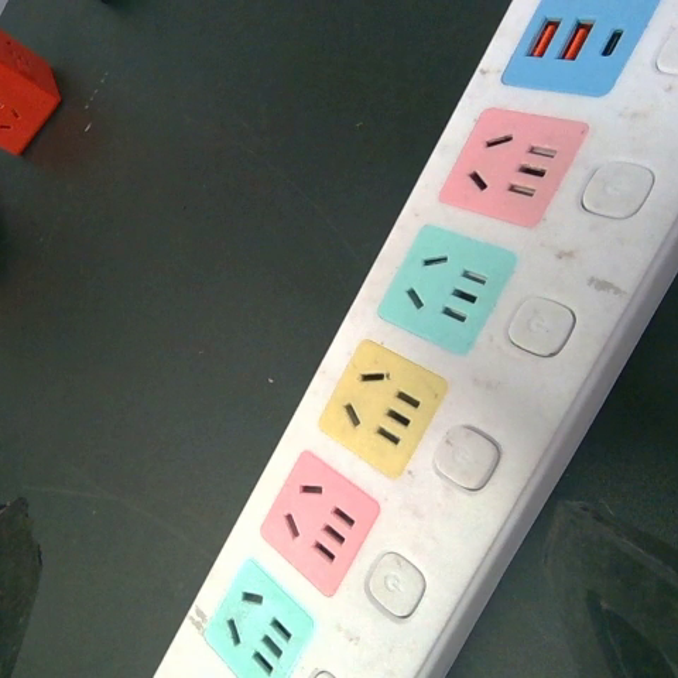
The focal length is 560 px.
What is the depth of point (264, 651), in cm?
17.5
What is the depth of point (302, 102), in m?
0.266
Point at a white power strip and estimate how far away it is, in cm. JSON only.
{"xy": [534, 250], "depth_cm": 15.7}
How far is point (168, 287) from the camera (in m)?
0.292
